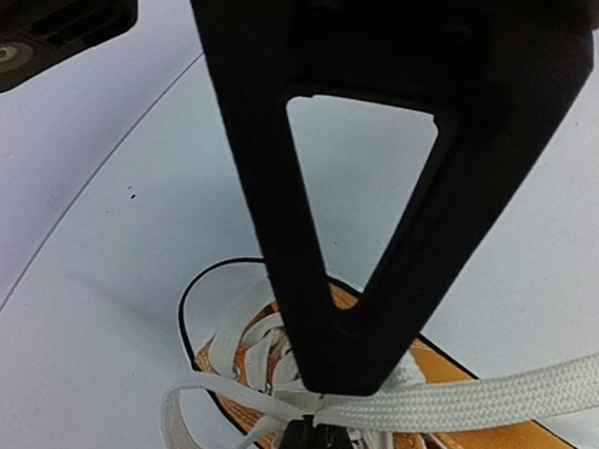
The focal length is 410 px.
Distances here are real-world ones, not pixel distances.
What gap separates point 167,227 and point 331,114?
162 mm

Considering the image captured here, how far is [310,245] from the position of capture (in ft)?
0.22

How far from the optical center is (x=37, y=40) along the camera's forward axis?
0.08 meters

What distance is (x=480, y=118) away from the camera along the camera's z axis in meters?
0.06

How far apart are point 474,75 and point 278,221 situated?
0.124ft

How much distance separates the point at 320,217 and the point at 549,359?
15.9cm

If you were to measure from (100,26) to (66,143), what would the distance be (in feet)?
1.50

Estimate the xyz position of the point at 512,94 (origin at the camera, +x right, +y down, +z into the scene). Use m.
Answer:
(0.031, -0.019, 0.054)

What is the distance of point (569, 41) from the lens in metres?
0.05

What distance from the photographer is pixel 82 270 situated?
13.59 inches

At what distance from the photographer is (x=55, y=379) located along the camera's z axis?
0.27 m

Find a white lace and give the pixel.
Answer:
(549, 388)

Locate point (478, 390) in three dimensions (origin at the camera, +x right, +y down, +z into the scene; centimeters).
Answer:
(4.2, 3.9, 8.6)

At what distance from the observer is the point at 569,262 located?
174 millimetres

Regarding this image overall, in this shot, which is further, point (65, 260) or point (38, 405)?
point (65, 260)

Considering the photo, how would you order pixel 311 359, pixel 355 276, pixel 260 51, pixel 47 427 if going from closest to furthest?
pixel 260 51 < pixel 311 359 < pixel 355 276 < pixel 47 427

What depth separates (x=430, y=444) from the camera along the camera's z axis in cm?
10.4

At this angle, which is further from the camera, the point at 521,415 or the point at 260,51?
the point at 521,415
